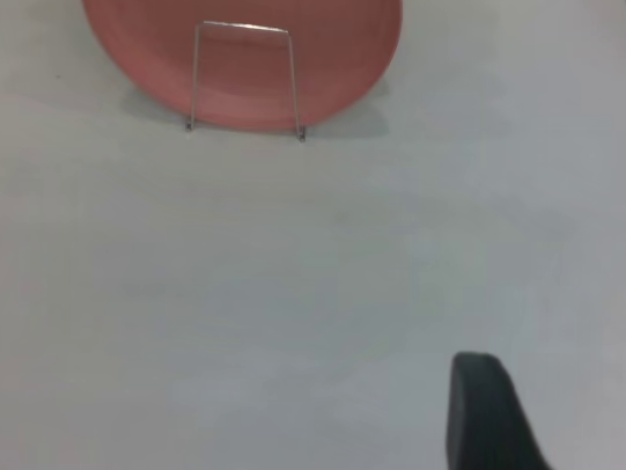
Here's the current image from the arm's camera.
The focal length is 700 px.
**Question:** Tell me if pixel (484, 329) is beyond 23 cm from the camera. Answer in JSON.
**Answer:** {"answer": true}

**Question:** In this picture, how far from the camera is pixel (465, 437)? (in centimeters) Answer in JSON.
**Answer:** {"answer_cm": 9.7}

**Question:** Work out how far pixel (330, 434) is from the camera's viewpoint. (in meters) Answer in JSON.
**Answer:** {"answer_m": 0.421}

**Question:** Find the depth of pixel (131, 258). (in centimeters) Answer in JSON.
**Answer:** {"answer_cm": 46.8}

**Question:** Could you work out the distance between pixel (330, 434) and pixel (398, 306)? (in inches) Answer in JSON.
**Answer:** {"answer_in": 3.8}

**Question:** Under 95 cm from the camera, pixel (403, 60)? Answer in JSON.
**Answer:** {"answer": true}

